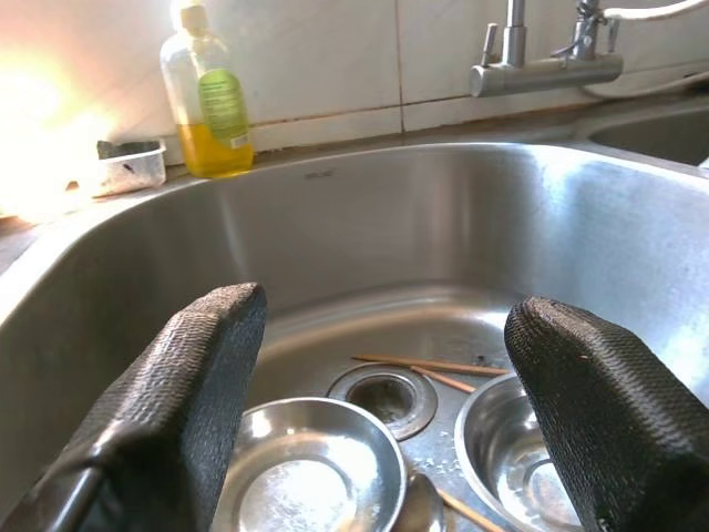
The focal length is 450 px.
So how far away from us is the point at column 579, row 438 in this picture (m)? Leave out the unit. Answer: 0.072
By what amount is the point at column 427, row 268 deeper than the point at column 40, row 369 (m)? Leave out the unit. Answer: 0.292
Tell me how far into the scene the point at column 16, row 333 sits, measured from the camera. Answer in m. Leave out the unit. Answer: 0.222
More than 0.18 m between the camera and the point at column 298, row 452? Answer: Yes
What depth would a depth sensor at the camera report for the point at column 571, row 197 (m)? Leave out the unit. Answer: 0.410
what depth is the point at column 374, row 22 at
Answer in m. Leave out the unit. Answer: 0.479
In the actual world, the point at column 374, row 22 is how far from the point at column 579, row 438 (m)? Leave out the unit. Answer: 0.498
